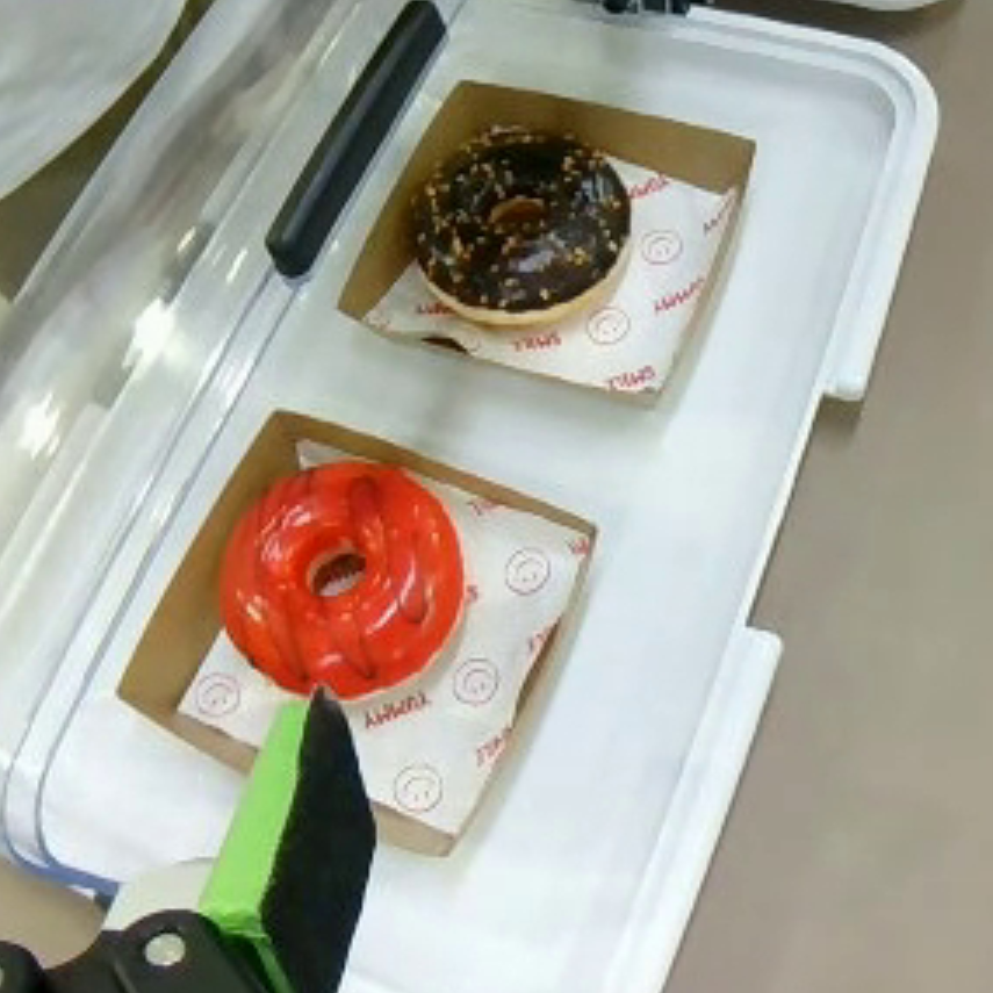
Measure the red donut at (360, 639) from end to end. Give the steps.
Physical span ≈ 9.1 cm
Endpoints: (220, 605), (459, 557)
Apparent span = sqrt((459 - 220)^2 + (605 - 557)^2) = 244 px
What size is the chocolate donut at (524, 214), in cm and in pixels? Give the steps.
Physical span ≈ 9.1 cm
Endpoints: (412, 224), (628, 224)
Apparent span = 628 - 412 = 216 px
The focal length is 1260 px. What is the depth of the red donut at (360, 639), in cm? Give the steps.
Depth = focal length * physical span / apparent span = 1260 * 9.1 / 244 = 47.0 cm
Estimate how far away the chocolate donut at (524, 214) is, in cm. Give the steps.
Depth = focal length * physical span / apparent span = 1260 * 9.1 / 216 = 53.1 cm
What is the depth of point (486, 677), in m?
0.449
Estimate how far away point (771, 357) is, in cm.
50.4
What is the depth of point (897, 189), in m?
0.519
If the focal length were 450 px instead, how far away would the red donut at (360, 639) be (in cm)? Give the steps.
Depth = focal length * physical span / apparent span = 450 * 9.1 / 244 = 16.8 cm
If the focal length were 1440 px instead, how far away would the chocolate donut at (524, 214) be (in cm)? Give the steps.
Depth = focal length * physical span / apparent span = 1440 * 9.1 / 216 = 60.7 cm
